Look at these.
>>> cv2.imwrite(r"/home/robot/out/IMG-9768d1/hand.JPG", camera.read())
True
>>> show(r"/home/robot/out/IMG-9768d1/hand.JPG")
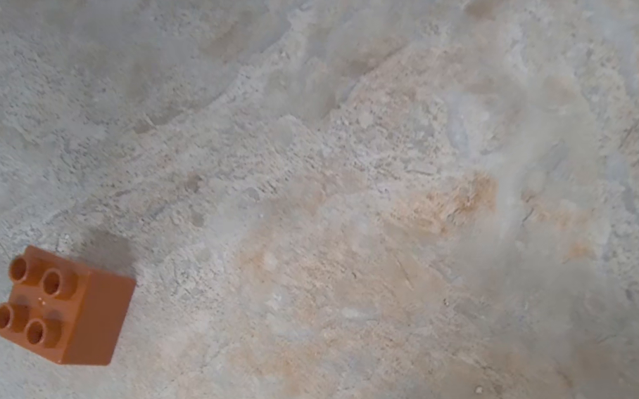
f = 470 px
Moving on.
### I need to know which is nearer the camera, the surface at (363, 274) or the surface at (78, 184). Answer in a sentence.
The closer one is the surface at (363, 274).

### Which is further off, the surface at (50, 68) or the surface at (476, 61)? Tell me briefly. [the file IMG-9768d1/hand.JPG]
Farther: the surface at (50, 68)

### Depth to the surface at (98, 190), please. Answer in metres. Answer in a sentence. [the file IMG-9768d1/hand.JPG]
It's about 0.217 meters away.

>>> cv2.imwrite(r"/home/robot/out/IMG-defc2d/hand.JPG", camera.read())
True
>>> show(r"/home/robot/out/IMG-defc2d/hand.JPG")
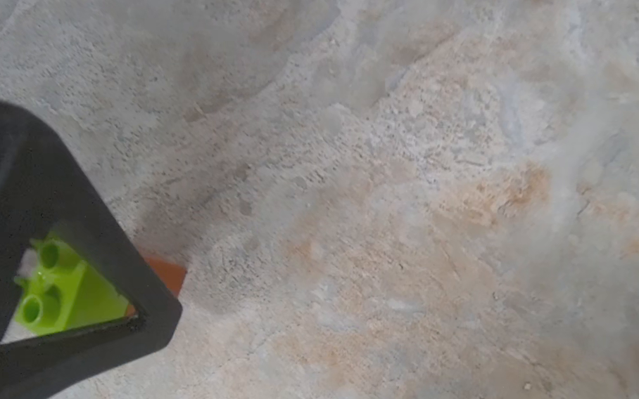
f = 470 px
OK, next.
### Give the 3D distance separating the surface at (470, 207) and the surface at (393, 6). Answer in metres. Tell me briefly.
Just about 0.075 meters.

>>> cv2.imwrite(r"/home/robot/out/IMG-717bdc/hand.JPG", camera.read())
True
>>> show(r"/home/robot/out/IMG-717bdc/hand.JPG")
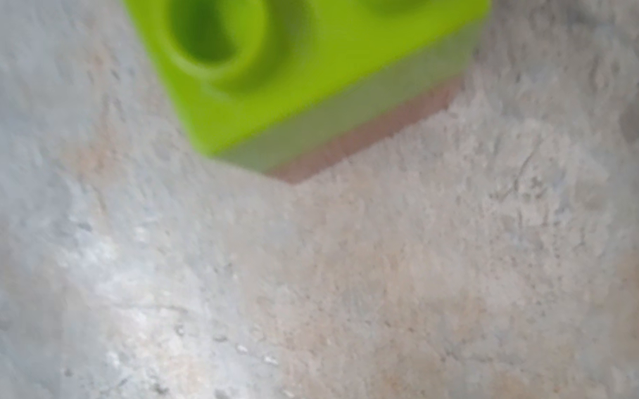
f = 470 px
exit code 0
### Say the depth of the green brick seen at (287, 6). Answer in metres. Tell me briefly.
0.053 meters from the camera.

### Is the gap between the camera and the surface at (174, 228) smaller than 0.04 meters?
nope

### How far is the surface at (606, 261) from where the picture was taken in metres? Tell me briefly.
Depth: 0.081 meters.

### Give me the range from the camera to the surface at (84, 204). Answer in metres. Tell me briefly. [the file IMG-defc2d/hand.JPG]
Depth: 0.119 meters.

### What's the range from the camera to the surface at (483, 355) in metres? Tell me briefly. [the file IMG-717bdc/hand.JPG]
Looks like 0.084 meters.

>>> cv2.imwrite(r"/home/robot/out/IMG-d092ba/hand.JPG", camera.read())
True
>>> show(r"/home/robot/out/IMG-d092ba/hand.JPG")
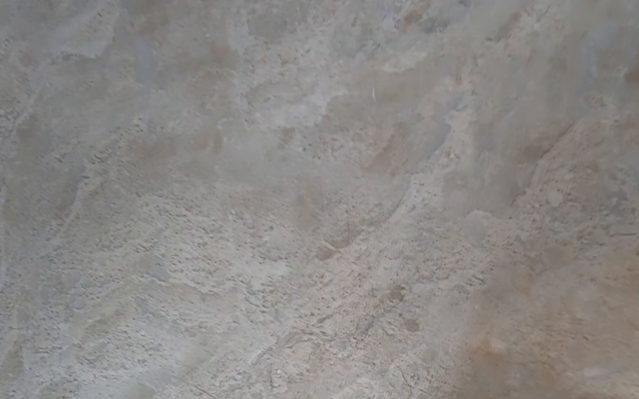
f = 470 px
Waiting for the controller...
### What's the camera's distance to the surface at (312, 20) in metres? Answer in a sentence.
The camera is 0.225 meters from the surface at (312, 20).

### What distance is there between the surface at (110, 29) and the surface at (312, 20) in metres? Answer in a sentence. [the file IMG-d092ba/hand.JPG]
That's roughly 0.105 meters.

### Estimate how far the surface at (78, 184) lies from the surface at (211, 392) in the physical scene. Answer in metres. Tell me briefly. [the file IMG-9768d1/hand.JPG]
0.104 meters

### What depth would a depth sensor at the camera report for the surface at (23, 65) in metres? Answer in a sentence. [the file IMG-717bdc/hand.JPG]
It's roughly 0.101 meters from the lens.

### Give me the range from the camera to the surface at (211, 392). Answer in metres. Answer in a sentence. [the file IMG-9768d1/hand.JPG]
The camera is 0.167 meters from the surface at (211, 392).

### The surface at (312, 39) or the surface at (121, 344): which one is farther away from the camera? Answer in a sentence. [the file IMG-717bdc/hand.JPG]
I think the surface at (121, 344).

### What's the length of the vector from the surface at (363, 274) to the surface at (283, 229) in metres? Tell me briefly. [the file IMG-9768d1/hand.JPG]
approx 0.034 meters

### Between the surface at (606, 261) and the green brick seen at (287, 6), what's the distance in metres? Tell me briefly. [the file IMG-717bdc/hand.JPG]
0.069 meters

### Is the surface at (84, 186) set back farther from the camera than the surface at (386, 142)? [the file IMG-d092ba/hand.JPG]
yep

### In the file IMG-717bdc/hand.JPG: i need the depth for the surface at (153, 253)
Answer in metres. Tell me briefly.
Maybe 0.096 meters.

